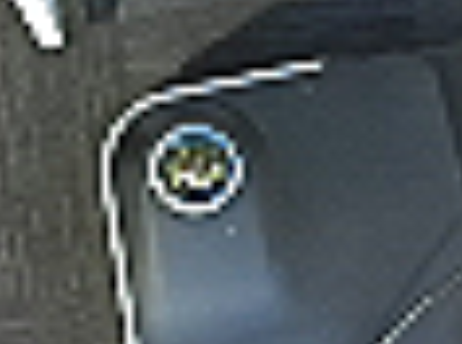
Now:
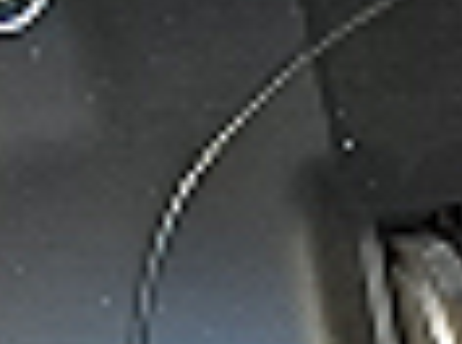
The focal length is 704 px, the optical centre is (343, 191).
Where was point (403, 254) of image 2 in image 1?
out of view
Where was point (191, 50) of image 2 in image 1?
[366, 218]
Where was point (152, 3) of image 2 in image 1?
[330, 175]
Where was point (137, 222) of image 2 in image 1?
out of view
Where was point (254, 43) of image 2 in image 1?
[421, 206]
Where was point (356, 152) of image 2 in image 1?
out of view
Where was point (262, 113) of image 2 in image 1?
[432, 275]
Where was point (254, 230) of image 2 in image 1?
out of view
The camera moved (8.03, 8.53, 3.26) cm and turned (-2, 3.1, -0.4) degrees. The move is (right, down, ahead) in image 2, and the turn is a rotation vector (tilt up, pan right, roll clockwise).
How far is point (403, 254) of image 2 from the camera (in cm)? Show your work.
Match in image 1: out of view, so can't triangulate
Depth ≈ 37.4 cm
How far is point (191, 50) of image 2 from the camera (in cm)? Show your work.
Match in image 1: (366, 218)
Lens distortion: small
Without the rotation = (366, 218) rotated by (2, -3.1, 0.4) degrees = (328, 193)
Disparity in y = 193 - 50 = 143 px
Pixels from centre = 193 - 191 = 2 px
Depth = (focal length · move down - pixels from centre · move ahead) / disparity = (704 · 8.53 - 2 · 3.26) / 143 = (6005.12 - 6.52) / 143 = 5998.6 / 143 = 41.9 cm
